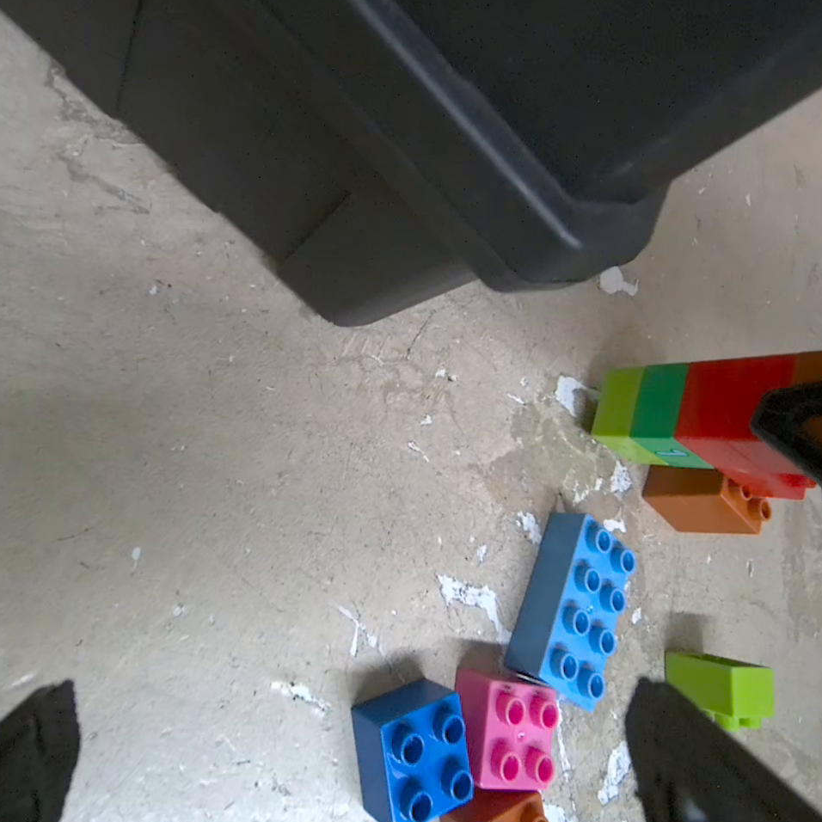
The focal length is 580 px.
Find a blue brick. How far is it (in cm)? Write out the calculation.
Location: (408, 726)
Opposite edges: (358, 765), (466, 749)
Apparent size = sqrt((466 - 358)**2 + (765 - 749)**2) = 109 px
True size ~ 3.6 cm
Depth = focal length * true size / apparent size = 580 * 3.6 / 109 = 19.2 cm
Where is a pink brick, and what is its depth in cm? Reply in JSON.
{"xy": [512, 714], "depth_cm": 20.2}
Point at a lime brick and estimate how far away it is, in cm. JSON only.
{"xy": [724, 686], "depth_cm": 24.9}
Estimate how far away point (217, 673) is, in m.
0.17
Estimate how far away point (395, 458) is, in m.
0.22
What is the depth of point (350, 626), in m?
0.20
